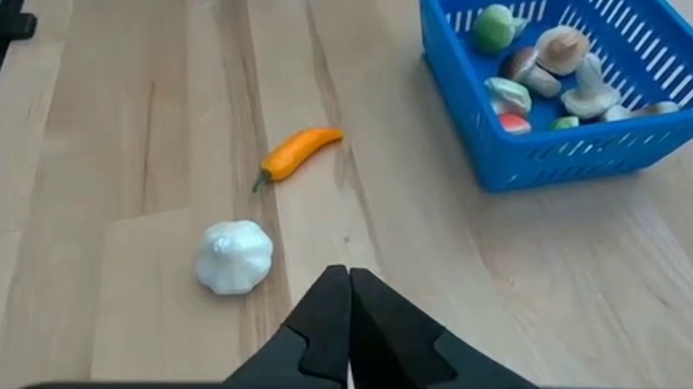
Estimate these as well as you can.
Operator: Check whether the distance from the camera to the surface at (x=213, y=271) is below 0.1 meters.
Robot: No
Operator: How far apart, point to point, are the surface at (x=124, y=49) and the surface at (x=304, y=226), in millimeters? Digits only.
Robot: 203
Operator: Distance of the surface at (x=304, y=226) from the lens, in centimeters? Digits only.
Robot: 24.2
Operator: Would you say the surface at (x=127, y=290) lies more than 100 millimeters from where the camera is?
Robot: Yes
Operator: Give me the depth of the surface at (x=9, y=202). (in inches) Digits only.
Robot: 9.9
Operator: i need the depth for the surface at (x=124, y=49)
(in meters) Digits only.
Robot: 0.327
